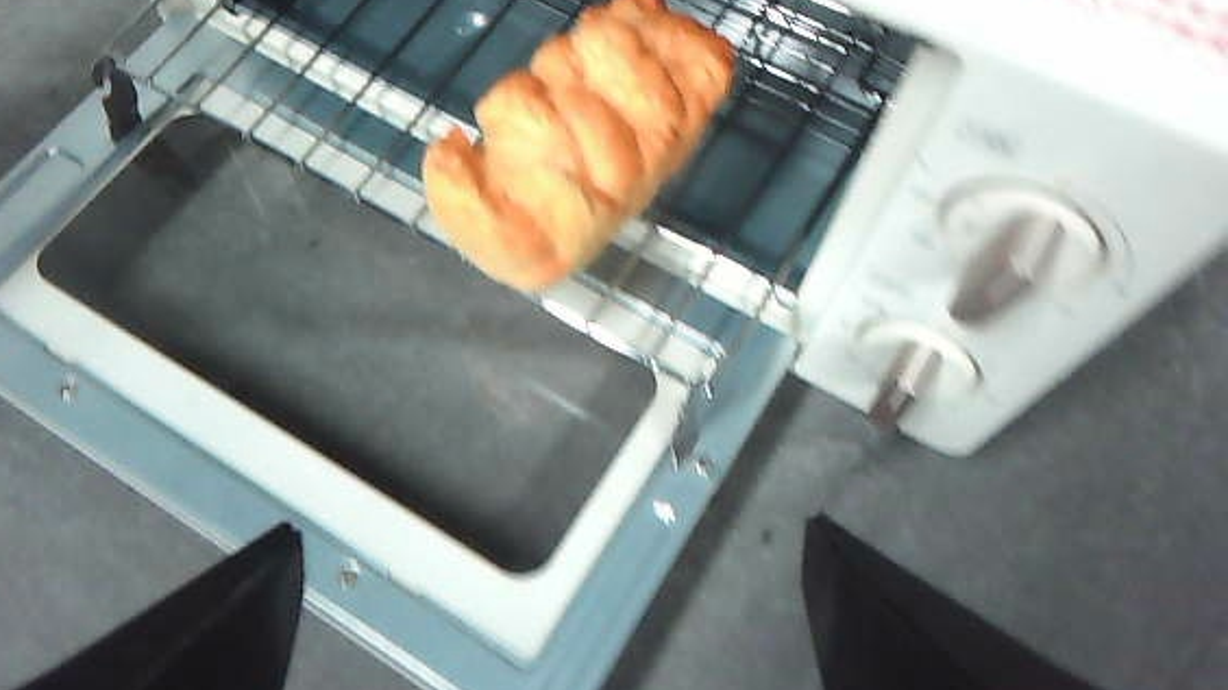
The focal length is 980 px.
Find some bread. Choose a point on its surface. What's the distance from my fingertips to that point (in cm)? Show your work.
Where the fingertips would meet: pixel (556, 552), depth ~ 12.3 cm
Bread: pixel (606, 114), depth ~ 29.1 cm
Ahead = object depth - fingertip depth = 29.1 - 12.3 = 16.8 cm
Right of the fingertips ~ 1.6 cm
Down from the fingertips ~ -9.0 cm
Distance = sqrt(ahead**2 + right**2 + down**2) = sqrt(16.8**2 + 1.6**2 + (-9.0)**2) = 19.1 cm
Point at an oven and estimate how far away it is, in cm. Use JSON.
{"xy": [915, 220], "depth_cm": 24.9}
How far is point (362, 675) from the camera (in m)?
0.342
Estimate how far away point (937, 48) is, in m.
0.203
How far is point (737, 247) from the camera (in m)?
0.395
